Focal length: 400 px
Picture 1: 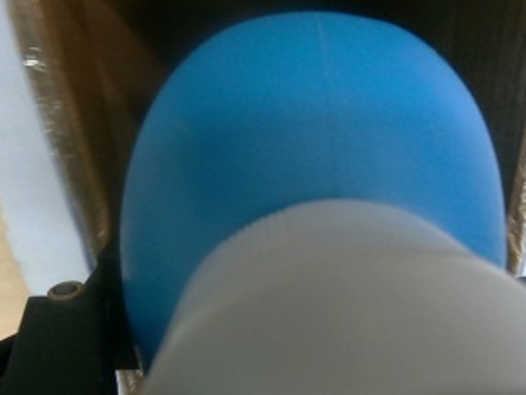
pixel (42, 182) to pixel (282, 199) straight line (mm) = 219
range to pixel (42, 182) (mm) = 245
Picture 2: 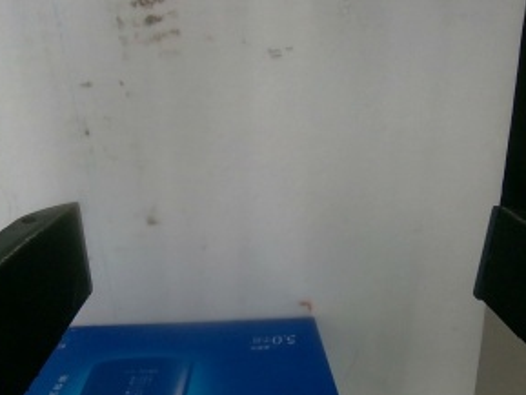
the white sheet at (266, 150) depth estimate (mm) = 275
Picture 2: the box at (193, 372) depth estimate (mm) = 251
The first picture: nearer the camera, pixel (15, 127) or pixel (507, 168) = pixel (507, 168)
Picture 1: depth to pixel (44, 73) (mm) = 71
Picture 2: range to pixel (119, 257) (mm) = 290
